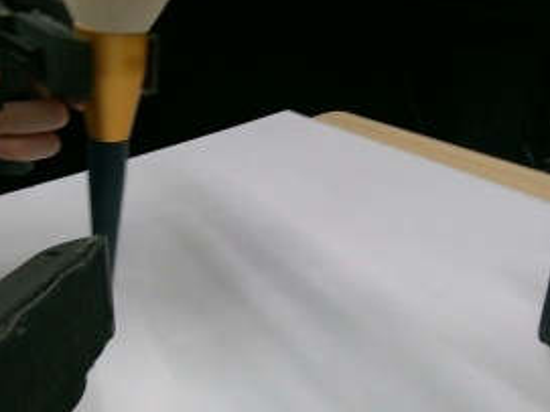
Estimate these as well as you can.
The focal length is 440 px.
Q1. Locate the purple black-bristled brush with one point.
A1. I can't tell, because I don't see any purple black-bristled brush.

